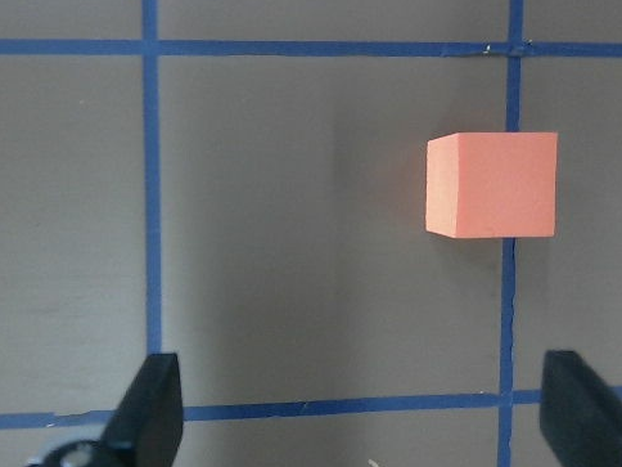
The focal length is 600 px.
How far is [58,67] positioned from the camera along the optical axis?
38.2 cm

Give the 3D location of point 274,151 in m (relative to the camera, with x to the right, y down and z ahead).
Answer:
(-0.024, -0.054, 0.397)

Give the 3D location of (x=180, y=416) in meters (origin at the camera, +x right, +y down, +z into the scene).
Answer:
(-0.031, 0.044, 0.145)

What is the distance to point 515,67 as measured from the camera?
0.404 metres

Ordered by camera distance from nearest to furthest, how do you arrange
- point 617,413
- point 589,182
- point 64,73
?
1. point 617,413
2. point 64,73
3. point 589,182

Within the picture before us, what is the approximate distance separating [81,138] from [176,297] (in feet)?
0.393

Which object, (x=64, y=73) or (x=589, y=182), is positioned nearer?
(x=64, y=73)

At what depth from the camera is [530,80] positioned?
40.6 cm

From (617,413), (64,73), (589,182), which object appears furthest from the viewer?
(589,182)

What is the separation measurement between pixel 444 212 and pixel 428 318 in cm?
8.4

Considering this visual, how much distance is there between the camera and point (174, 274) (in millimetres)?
398

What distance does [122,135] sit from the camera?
38.8cm

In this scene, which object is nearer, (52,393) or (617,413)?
(617,413)

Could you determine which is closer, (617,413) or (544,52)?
(617,413)

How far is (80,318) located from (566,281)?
0.331 metres

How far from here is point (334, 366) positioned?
41.1 centimetres

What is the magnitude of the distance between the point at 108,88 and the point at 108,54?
0.069 feet

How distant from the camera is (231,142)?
1.293ft

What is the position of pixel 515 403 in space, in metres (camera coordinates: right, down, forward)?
(0.144, 0.119, 0.423)

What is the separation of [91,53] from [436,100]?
22.7 cm

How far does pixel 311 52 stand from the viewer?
1.289ft

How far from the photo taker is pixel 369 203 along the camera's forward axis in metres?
0.404

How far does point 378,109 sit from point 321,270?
11.4cm
